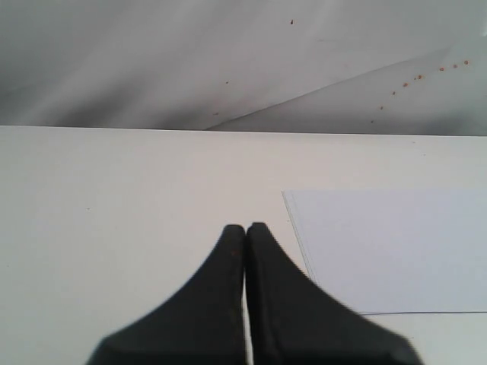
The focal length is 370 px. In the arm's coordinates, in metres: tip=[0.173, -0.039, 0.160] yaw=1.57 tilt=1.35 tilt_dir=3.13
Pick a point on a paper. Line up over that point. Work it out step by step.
Paper: at (395, 247)
Spot straight below the gripper: below the image
Error right in the image ~ 0.192 m
Error up in the image ~ 0.238 m
Image right, in the arm's axes = (cos(yaw), sin(yaw)) = (cos(1.57), sin(1.57)) = (0.001, 1.000)
Image up, in the arm's axes = (-sin(yaw), cos(yaw)) = (-1.000, 0.001)
Move = error right * image right + error up * image up = 0.192 * (0.001, 1.000) + 0.238 * (-1.000, 0.001) = (-0.238, 0.192) m
New position = tip + move = (0.173, -0.039) + (-0.238, 0.192) = (-0.065, 0.153) m
Length of the move = sqrt((-0.238)**2 + 0.192**2) = 0.306 m
Lined up before the move (within 0.02 m)? 0.306 >= 0.02, so no
